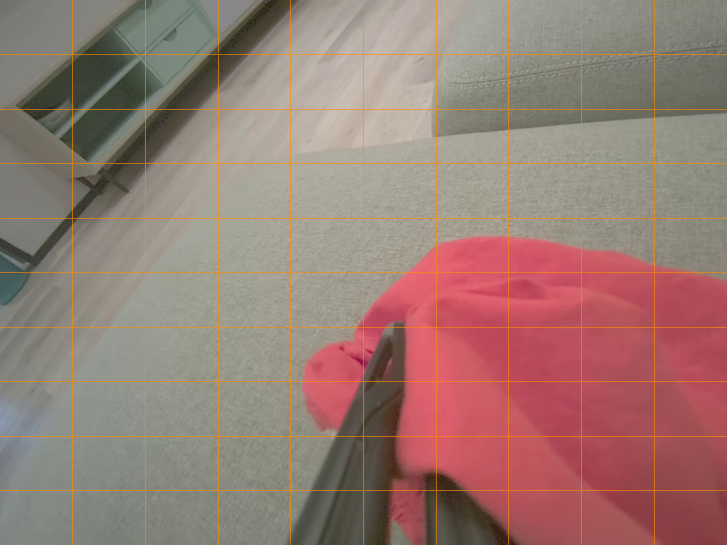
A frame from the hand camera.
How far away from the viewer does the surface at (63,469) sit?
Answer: 31.6 cm
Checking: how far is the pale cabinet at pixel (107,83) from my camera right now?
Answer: 181.4 cm
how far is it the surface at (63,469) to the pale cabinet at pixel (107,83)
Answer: 200.6 cm
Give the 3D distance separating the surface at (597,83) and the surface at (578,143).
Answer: 16.0 cm
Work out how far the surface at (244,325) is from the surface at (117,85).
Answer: 211.1 cm
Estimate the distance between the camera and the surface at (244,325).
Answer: 28.7 cm
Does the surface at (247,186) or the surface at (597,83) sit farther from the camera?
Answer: The surface at (247,186)
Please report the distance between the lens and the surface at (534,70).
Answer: 38.2 cm
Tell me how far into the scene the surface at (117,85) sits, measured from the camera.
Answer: 188.4 cm
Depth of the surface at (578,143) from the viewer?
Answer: 24.7 cm
